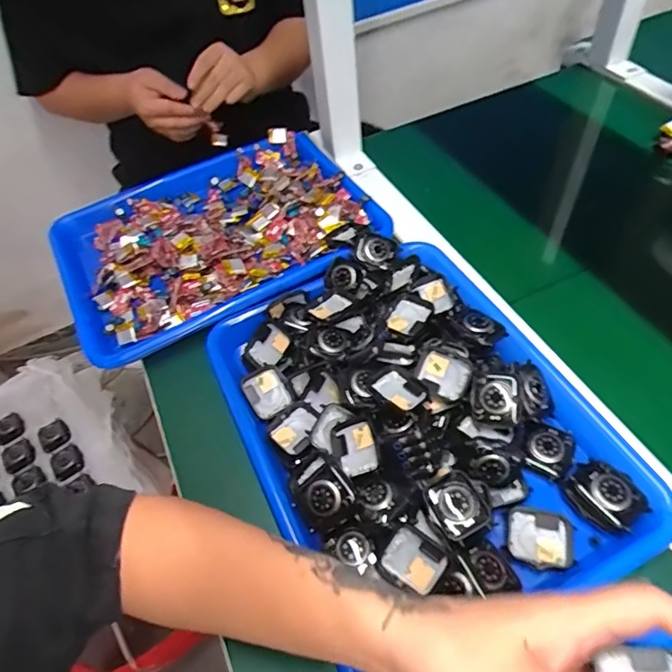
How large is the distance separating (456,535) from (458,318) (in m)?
0.182

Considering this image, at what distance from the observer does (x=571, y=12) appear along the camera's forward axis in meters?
1.352

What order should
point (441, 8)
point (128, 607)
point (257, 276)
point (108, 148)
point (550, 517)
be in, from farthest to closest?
point (441, 8) > point (108, 148) > point (257, 276) > point (550, 517) > point (128, 607)

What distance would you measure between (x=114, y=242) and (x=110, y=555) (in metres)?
0.370

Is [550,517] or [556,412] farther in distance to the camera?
[556,412]

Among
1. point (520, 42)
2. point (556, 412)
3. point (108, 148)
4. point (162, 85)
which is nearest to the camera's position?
point (556, 412)

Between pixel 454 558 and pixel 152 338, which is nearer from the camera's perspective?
pixel 454 558

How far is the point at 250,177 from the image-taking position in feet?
2.021

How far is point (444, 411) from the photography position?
39.3 centimetres

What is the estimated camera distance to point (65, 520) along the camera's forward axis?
32.0 cm

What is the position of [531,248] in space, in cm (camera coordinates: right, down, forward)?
(38.0, -17.1, 98.1)

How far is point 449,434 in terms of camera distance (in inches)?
15.39

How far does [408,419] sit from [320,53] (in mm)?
434

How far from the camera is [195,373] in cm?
47.6

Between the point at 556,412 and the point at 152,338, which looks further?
the point at 152,338

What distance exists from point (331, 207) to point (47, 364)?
19.90 inches

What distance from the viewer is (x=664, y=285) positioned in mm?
1116

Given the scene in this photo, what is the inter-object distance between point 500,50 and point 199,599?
1495 mm

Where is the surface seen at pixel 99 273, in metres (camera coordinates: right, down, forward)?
(-0.249, -0.066, 0.530)

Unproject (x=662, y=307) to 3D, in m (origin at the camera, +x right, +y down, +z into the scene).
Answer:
(0.733, -0.064, 1.132)

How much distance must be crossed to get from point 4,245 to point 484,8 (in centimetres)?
120.6

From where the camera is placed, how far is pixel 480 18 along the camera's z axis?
1222 millimetres

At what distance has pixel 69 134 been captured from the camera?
94.4 centimetres
